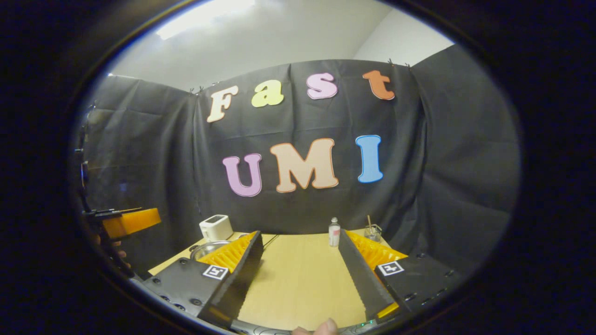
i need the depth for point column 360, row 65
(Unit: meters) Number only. 0.726
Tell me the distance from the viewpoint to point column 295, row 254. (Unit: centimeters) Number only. 60.0
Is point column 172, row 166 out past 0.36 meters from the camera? Yes.
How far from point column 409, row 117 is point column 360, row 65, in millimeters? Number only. 531
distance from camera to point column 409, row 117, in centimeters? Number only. 69.8
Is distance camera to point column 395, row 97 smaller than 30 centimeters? No.
